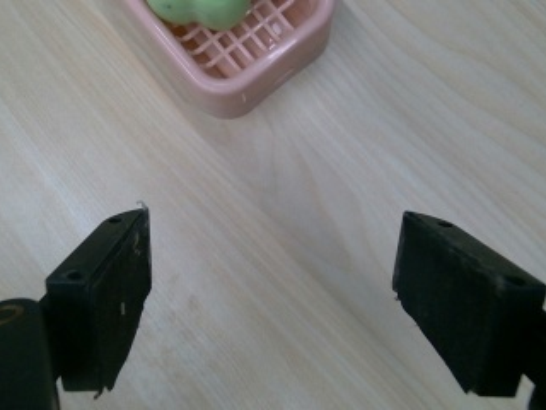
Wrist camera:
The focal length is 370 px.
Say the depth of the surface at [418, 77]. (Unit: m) 0.211 meters
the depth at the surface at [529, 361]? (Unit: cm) 7.1 centimeters
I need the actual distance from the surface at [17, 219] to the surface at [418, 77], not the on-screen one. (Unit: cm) 24.0 centimeters
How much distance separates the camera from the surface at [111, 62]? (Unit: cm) 20.7 centimeters
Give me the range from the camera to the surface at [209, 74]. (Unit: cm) 18.9 centimeters
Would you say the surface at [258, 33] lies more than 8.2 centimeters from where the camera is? Yes
